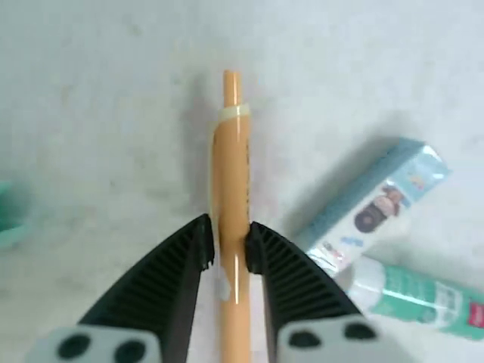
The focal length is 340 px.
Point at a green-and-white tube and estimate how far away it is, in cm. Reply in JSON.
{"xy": [423, 299], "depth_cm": 12.5}
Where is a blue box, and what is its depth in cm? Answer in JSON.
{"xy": [378, 208], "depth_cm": 11.6}
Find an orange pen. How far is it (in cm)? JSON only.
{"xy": [231, 174], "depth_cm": 11.5}
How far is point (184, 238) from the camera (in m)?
0.117
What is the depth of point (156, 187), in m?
0.141
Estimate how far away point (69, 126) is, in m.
0.135
